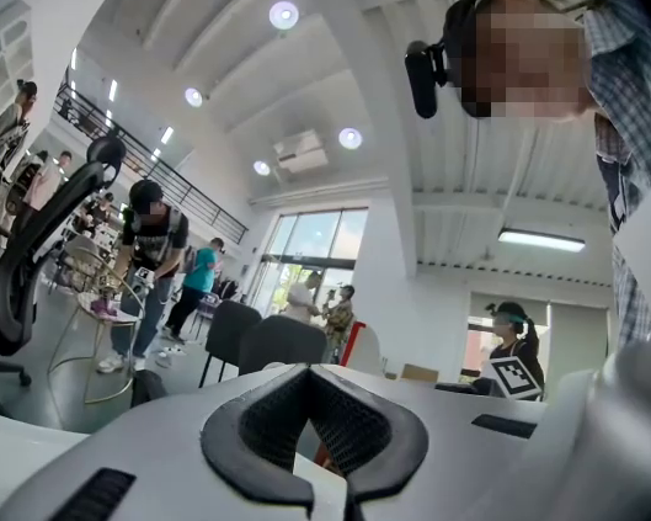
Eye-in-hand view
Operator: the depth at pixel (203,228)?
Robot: Roughly 4.96 m from the viewpoint.
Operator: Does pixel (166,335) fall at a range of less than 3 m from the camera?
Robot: yes
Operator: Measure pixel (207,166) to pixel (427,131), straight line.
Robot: That's roughly 5.98 m.
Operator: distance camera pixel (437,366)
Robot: Around 2.64 m.
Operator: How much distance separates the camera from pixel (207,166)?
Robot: It's roughly 4.86 m from the lens.
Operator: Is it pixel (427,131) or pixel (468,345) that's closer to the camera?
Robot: Pixel (427,131) is in front.
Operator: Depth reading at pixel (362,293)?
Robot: Looks like 3.79 m.
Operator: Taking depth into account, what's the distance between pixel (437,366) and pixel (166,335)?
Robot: About 4.12 m apart.
